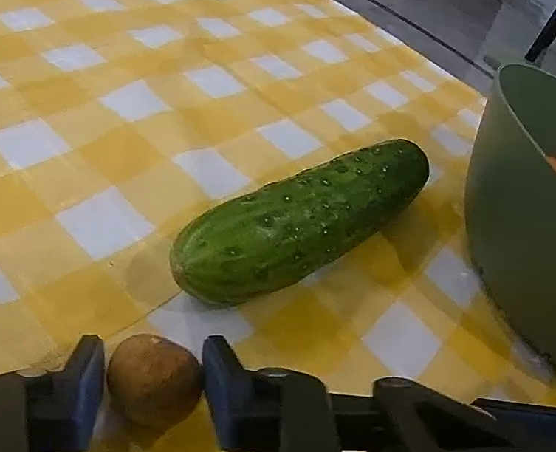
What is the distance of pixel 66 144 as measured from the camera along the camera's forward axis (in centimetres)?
22.7

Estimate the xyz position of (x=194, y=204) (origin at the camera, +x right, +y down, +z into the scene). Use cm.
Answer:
(-3.5, -0.9, 22.8)

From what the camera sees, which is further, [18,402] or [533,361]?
[533,361]

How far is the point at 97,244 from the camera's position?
0.636 feet

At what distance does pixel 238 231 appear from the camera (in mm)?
174

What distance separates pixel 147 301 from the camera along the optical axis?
18.5 cm

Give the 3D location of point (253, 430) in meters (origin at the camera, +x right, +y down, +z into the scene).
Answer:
(-0.004, 0.041, 0.105)

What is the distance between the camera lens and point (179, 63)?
308 millimetres

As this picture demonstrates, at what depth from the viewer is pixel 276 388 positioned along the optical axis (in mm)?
112

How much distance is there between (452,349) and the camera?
223 millimetres

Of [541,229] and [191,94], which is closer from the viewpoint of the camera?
[541,229]

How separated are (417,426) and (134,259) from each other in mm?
136

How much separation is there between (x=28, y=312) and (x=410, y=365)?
0.466 feet

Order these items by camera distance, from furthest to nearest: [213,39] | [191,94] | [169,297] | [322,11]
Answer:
[322,11]
[213,39]
[191,94]
[169,297]

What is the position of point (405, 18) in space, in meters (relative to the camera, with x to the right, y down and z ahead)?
(0.532, -0.808, 2.051)

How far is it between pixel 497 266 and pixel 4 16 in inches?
12.05

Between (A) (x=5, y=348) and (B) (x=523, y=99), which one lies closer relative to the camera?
(A) (x=5, y=348)

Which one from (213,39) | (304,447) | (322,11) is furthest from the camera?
(322,11)

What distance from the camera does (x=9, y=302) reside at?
0.161 metres

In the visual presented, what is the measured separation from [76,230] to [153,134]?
0.243ft

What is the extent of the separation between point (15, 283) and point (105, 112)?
0.112 m

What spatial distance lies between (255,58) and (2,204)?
20.9cm

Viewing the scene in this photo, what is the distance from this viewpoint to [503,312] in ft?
0.805
